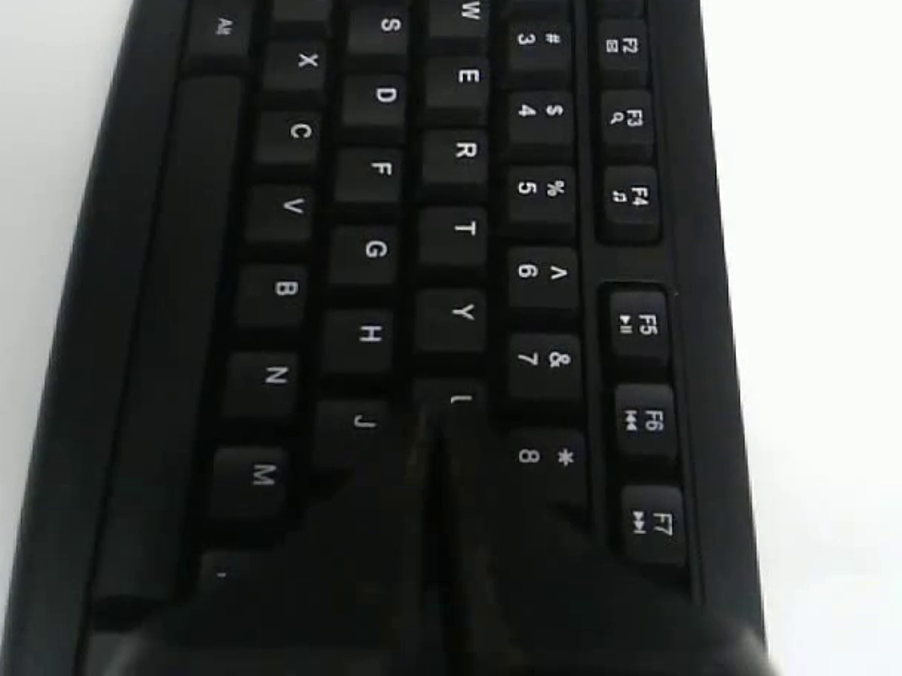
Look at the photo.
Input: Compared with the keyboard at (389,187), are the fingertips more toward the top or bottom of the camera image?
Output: Bottom.
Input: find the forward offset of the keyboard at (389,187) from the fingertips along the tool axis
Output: ~5.8cm.
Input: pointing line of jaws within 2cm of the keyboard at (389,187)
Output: Nope.
